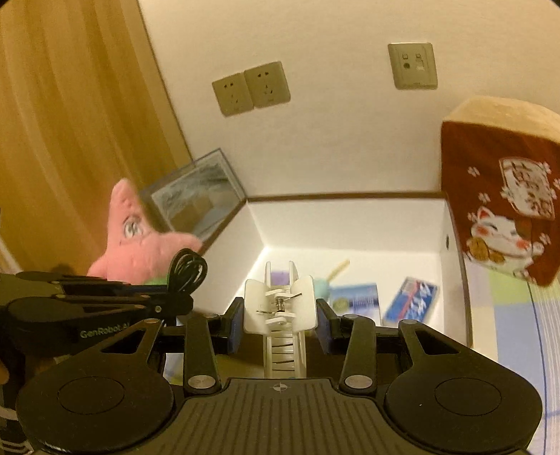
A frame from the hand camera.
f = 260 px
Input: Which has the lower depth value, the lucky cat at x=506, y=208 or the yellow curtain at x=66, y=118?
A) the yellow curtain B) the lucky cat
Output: B) the lucky cat
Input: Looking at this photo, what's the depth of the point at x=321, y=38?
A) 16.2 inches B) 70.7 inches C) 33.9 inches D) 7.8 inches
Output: A) 16.2 inches
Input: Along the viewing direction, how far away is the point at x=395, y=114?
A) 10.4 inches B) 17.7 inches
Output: B) 17.7 inches
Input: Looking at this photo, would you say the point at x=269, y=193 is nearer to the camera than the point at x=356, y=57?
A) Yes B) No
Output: B) No
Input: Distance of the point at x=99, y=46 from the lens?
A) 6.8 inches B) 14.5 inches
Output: B) 14.5 inches
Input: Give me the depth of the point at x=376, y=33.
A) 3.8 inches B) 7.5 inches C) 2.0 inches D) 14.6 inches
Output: D) 14.6 inches
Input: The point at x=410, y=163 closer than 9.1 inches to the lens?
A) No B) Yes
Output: A) No
